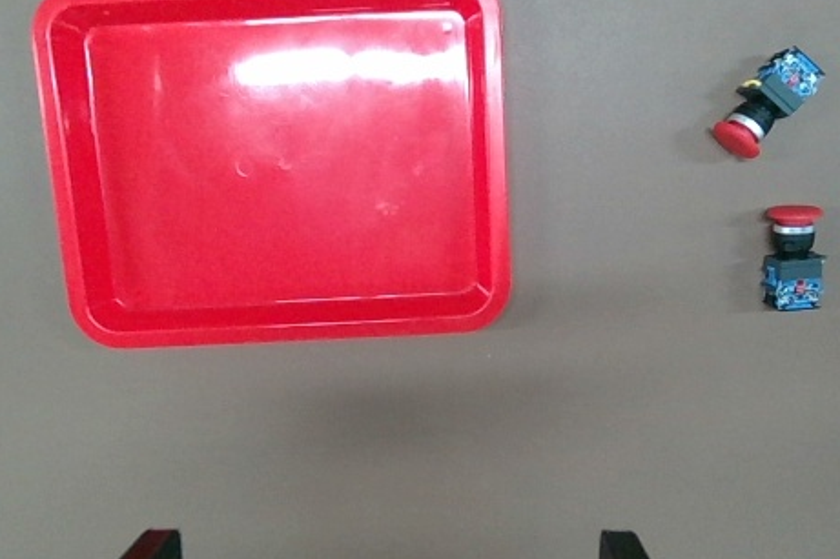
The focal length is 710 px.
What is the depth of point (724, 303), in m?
0.56
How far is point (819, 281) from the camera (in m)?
0.53
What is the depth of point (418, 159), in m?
0.54
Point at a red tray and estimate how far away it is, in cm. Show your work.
Pixel: (276, 144)
Edge pixels: (51, 167), (504, 146)
Span in the image = √((504 − 51)² + (167 − 146)²) = 453 px
Real span ≈ 32.8 cm
Distance from the camera = focal length × real span / span in the image = 710 × 32.8 / 453 = 51.4 cm
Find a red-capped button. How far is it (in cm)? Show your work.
Pixel: (729, 133)
Edge pixels: (713, 128), (759, 150)
Span in the image = √((759 − 713)² + (150 − 128)²) = 51 px
Real span ≈ 3.6 cm
Distance from the camera = focal length × real span / span in the image = 710 × 3.6 / 51 = 50.1 cm
